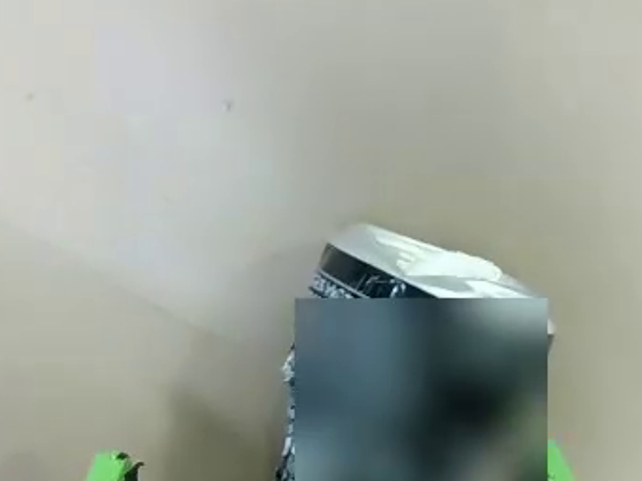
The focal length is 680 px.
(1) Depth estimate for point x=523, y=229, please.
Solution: 188 mm
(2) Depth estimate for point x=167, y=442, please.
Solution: 190 mm
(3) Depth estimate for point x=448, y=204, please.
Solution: 186 mm
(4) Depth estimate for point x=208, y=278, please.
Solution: 183 mm
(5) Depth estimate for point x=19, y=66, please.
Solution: 168 mm
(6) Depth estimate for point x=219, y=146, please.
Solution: 177 mm
